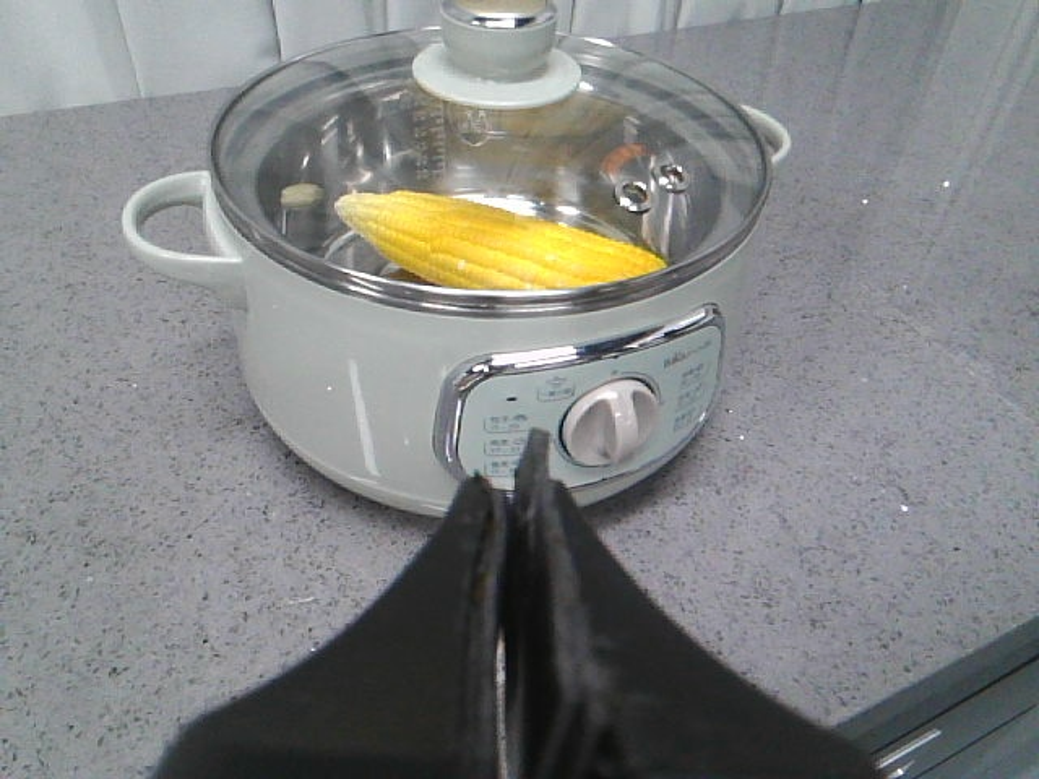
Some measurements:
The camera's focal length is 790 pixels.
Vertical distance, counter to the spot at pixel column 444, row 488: 1.9 inches.
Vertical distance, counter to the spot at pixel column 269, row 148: 4.9 inches.
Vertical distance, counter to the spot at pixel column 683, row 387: 3.3 inches.
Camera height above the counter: 11.8 inches.
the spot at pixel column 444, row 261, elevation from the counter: 3.1 inches.
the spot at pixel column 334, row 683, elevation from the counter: 9.3 inches.
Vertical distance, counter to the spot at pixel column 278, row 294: 4.7 inches.
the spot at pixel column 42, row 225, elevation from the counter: 0.0 inches.
